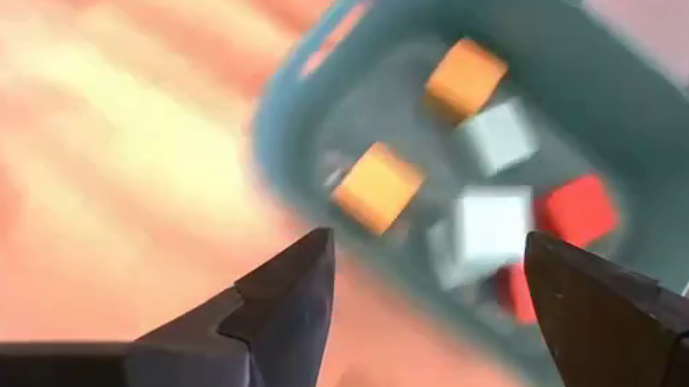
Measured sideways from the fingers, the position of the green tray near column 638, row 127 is 11 centimeters to the right.
